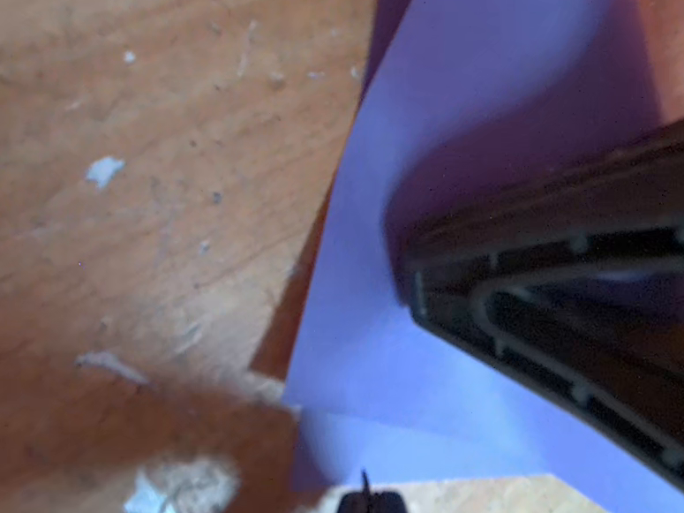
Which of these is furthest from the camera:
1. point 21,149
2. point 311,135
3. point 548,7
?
point 548,7

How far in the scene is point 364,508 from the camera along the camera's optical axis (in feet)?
0.303

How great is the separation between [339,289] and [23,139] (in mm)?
53

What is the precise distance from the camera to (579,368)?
10.7 centimetres

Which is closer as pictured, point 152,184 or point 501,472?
point 152,184

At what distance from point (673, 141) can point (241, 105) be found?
0.221 feet

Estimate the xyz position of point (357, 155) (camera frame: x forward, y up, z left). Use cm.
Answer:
(10.4, 1.7, -0.3)

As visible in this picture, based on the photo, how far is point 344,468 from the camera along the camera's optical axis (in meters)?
0.110

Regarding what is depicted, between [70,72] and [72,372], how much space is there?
3.8 cm

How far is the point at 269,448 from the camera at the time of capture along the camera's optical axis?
0.102 metres

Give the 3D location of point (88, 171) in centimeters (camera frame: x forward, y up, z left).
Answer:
(8.3, 1.1, 3.5)

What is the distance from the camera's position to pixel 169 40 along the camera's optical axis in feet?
0.280

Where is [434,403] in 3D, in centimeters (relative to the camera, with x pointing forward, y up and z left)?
(11.9, -2.6, -1.8)

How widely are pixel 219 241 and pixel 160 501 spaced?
0.122ft

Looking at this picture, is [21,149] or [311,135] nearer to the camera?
[21,149]

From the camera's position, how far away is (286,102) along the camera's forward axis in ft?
0.314

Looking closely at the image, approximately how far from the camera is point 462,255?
0.098 meters

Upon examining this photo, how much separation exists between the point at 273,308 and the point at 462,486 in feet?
0.189

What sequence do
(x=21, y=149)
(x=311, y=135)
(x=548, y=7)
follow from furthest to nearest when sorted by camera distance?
(x=548, y=7) → (x=311, y=135) → (x=21, y=149)

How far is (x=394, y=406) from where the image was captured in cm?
11.4

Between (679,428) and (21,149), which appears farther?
(679,428)

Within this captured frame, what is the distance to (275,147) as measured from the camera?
0.315 ft
